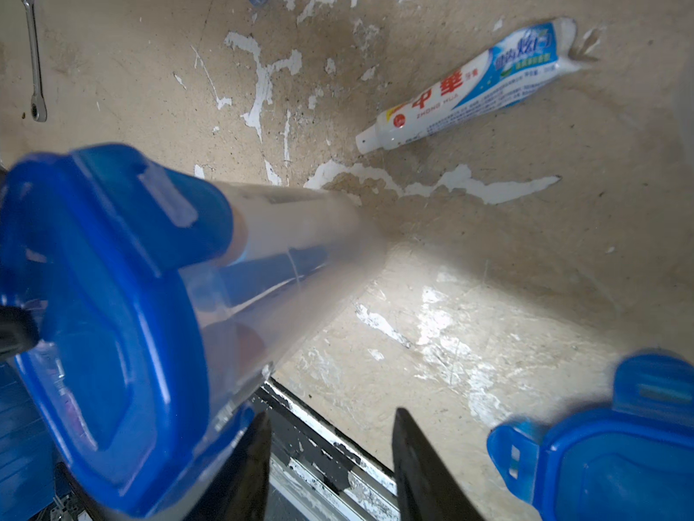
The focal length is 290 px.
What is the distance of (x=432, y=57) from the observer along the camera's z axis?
6.14 inches

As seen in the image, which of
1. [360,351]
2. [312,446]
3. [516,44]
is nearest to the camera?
[516,44]

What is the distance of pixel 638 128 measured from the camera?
13.0 centimetres

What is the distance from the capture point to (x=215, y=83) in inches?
8.60

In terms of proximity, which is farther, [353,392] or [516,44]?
[353,392]

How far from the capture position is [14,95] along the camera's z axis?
1.208ft

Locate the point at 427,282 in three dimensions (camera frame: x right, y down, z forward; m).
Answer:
(0.047, 0.012, 0.178)

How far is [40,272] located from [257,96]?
0.178 metres

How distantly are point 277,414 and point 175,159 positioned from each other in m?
0.229

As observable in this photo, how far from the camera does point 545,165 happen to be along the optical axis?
14.5 centimetres

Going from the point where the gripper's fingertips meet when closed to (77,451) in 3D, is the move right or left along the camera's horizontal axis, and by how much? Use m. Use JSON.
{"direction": "left", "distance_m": 0.067}

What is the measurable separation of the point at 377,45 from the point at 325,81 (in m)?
0.036

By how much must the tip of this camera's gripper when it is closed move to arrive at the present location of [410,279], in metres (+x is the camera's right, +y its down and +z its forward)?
(0.043, -0.039, 0.086)

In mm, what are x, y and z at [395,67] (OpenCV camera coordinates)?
(26, -100, 164)

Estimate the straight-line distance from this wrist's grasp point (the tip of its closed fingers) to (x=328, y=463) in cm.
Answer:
17.2

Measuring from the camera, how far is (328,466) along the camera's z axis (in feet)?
0.768

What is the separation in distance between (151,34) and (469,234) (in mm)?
296

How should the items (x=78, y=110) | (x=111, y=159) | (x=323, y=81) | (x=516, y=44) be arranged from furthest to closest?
(x=78, y=110) > (x=323, y=81) > (x=516, y=44) > (x=111, y=159)

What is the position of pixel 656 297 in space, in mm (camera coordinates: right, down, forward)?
(134, 15, 137)

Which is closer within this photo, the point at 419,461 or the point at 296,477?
the point at 419,461

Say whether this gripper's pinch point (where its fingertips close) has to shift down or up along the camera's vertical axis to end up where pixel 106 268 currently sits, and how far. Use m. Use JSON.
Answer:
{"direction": "up", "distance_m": 0.049}

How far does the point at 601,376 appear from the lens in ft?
0.492

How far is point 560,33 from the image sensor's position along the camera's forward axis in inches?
5.14

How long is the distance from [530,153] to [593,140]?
0.023 metres

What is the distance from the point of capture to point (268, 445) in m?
0.088

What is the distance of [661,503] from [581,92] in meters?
0.175

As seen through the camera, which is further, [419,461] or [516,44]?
[516,44]
